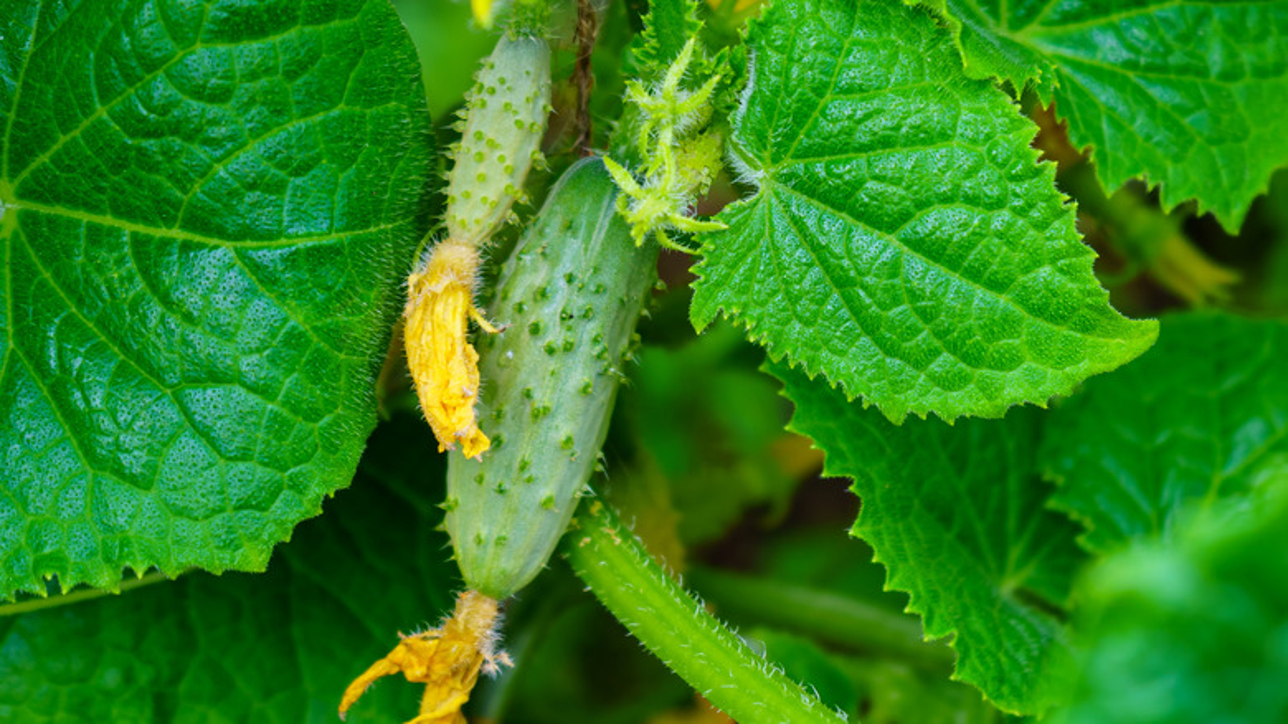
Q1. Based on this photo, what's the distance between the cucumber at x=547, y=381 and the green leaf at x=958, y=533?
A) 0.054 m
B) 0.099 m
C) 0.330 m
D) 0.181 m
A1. B

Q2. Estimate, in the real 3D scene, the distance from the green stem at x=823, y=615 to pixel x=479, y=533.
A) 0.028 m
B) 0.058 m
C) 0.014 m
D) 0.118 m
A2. D

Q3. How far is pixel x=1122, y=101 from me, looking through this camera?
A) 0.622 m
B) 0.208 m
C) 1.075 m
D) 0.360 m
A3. D

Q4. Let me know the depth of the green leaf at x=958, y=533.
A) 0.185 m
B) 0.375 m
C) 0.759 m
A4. B

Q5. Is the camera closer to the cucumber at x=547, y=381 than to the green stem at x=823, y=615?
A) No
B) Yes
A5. B

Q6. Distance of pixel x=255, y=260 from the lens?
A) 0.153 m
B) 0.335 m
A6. B

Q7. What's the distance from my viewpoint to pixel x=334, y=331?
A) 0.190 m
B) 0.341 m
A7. B

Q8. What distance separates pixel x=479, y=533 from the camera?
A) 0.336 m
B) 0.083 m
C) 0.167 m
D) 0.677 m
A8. A

